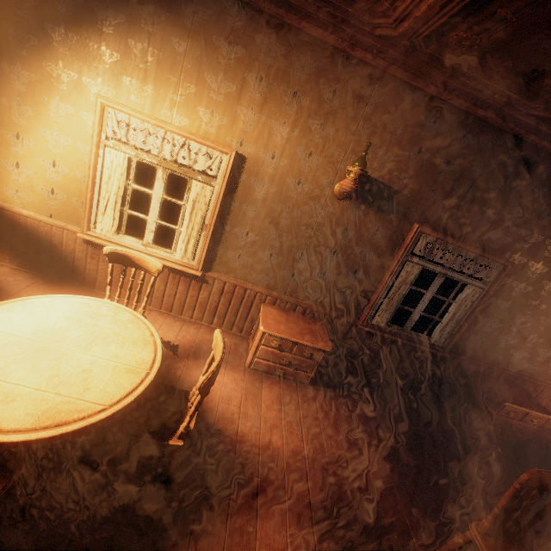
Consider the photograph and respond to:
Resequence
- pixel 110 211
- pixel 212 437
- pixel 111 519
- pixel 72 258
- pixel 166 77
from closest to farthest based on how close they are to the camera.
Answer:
1. pixel 111 519
2. pixel 212 437
3. pixel 166 77
4. pixel 110 211
5. pixel 72 258

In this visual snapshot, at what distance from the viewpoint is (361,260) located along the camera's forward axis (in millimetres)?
3812

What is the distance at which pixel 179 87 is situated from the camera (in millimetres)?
2984

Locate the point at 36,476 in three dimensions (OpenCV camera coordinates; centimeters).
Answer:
(-169, 143, 195)

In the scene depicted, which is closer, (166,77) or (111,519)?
(111,519)

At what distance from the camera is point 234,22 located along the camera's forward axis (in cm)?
278

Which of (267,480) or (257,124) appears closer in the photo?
(267,480)

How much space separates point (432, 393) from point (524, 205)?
3.21 meters

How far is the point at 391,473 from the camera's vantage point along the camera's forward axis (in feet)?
9.95

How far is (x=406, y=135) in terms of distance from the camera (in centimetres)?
321

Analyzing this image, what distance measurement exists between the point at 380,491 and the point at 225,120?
4.30 meters

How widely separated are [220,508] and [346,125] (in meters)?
3.90

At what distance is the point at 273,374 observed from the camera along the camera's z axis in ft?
12.2

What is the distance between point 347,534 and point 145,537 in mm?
1629

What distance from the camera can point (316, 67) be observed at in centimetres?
294

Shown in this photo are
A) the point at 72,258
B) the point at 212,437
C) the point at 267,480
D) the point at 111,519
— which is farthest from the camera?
the point at 72,258

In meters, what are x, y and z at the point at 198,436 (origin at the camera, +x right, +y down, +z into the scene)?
(-0.73, 1.54, 2.62)

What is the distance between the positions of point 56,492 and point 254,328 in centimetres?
257

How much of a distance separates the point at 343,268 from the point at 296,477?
2.48 meters

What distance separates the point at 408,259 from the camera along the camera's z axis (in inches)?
150

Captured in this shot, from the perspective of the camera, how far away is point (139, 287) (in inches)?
116

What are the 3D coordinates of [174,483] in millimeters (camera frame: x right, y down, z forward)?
(-814, 1673, 2217)

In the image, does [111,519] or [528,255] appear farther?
[528,255]
